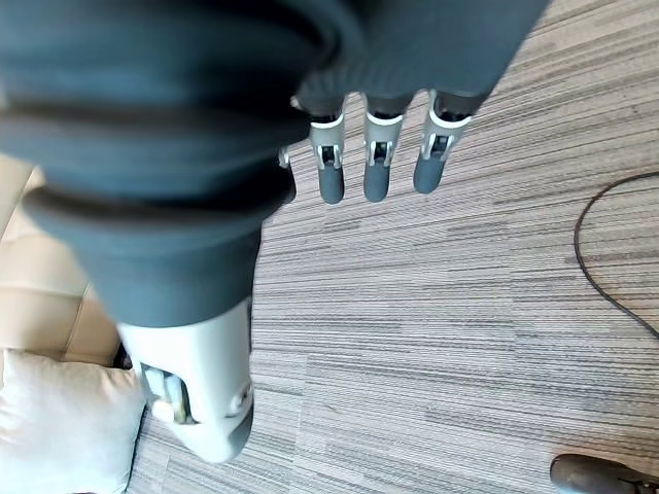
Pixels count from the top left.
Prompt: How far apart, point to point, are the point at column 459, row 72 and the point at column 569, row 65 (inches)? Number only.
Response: 31.9

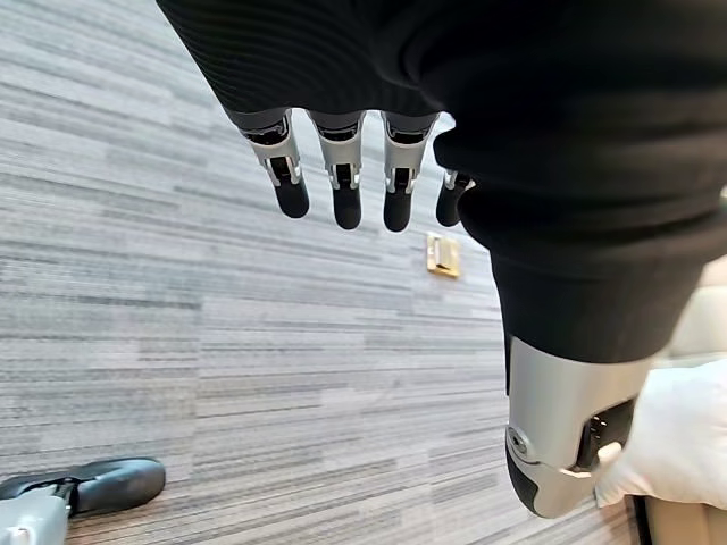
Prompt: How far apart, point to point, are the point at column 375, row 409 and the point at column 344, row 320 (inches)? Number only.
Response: 7.7

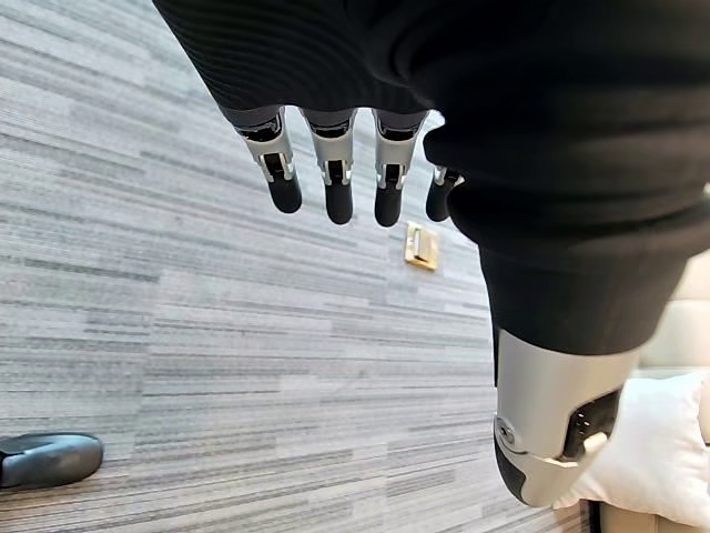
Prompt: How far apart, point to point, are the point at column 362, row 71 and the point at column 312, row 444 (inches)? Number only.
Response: 27.1

